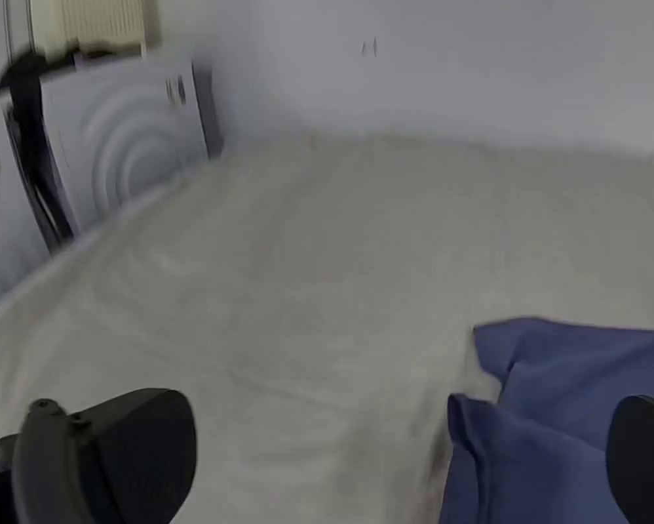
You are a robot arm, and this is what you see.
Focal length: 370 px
Query: camera to the spot at pixel [366, 241] distance pls
(a) 53 cm
(b) 29 cm
(c) 97 cm
(d) 15 cm
Result: a
Query: Where along the depth axis is the spot at pixel [371, 418], counting from the camera?
(a) 58 cm
(b) 30 cm
Result: b
Query: From the spot at pixel [278, 89], how far is the spot at pixel [227, 215]?
(a) 67 cm
(b) 241 cm
(c) 36 cm
(d) 127 cm
Result: a
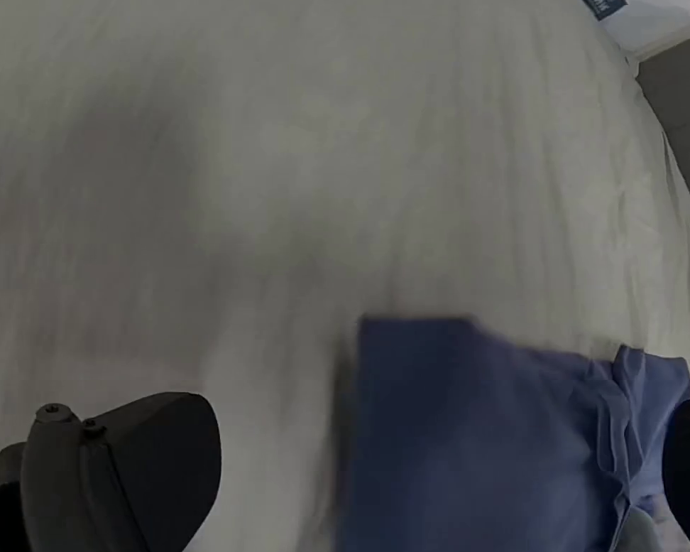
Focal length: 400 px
Query: camera to the spot at pixel [496, 16] distance pls
(a) 100 cm
(b) 32 cm
(c) 68 cm
(d) 47 cm
Result: b
Query: Where along the depth axis is the spot at pixel [277, 270], counting from the camera?
(a) 9 cm
(b) 15 cm
(c) 25 cm
(d) 5 cm
Result: b
Query: From the spot at pixel [277, 270], how far is the spot at pixel [597, 86]?
(a) 64 cm
(b) 136 cm
Result: a
